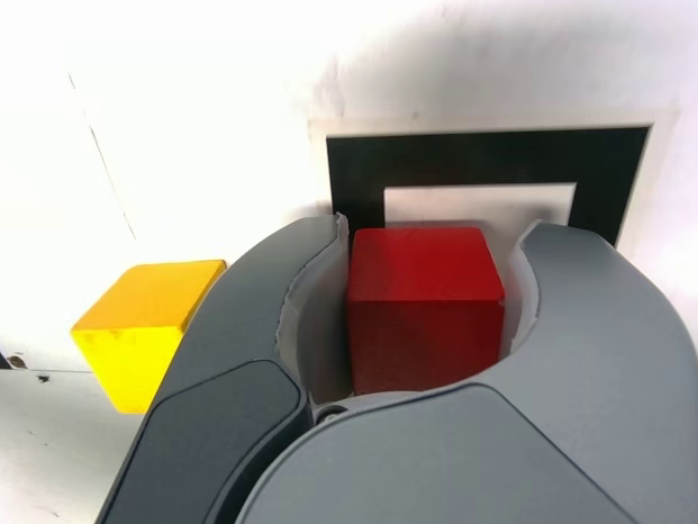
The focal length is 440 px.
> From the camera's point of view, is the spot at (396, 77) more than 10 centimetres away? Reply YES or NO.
YES.
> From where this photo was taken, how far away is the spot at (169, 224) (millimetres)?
Approx. 163 millimetres.
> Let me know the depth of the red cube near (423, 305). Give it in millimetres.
Approx. 113 millimetres.
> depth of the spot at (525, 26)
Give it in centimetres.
Approx. 12 centimetres.
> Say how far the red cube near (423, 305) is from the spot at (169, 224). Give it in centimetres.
Approx. 10 centimetres.
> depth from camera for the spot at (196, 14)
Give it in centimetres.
Approx. 12 centimetres.
